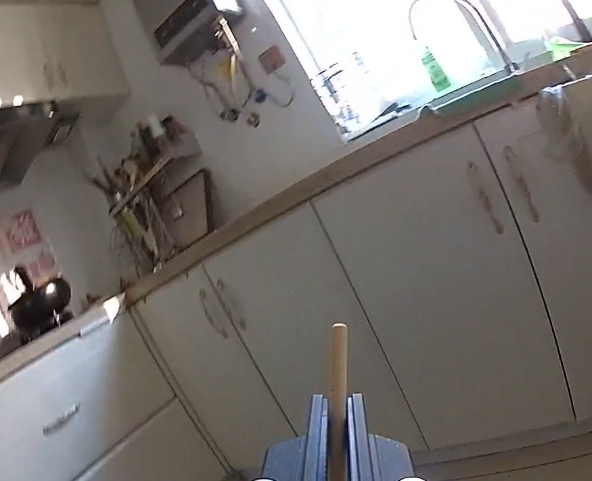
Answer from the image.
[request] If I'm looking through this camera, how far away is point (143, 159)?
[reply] 1.655m
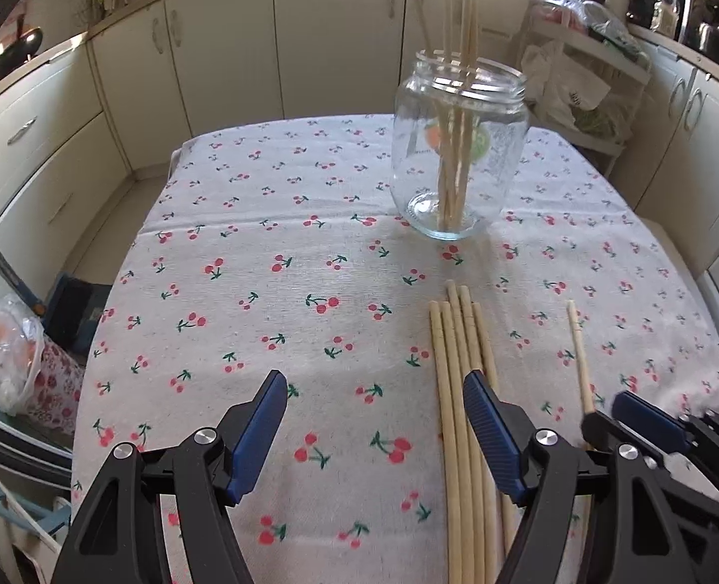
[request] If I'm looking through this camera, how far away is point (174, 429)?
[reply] 0.125m
